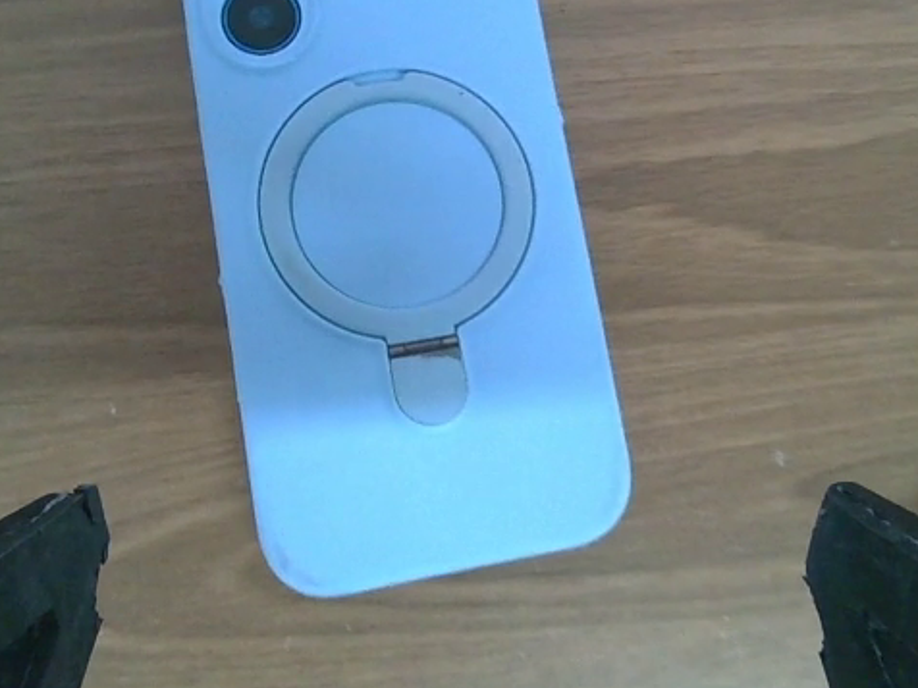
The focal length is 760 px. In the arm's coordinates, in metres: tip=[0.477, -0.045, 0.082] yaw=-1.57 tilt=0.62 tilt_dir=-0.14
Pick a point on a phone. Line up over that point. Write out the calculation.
Phone: pixel (432, 417)
Where the gripper would land: (426, 486)
Error right in the image ≈ 0.001 m
Error up in the image ≈ 0.014 m
Image right, in the arm's axes = (cos(yaw), sin(yaw)) = (cos(-1.57), sin(-1.57)) = (0.001, -1.000)
Image up, in the arm's axes = (-sin(yaw), cos(yaw)) = (1.000, 0.001)
Move = error right × image right + error up × image up = 0.001 × (0.001, -1.000) + 0.014 × (1.000, 0.001) = (0.014, -0.001) m
Goal = tip + move = (0.477, -0.045) + (0.014, -0.001) = (0.491, -0.046) m
Distance to move = √(0.014² + (-0.001)²) = 0.014 m
Lined up before the move (within 0.02 m)? 0.014 < 0.02, so yes
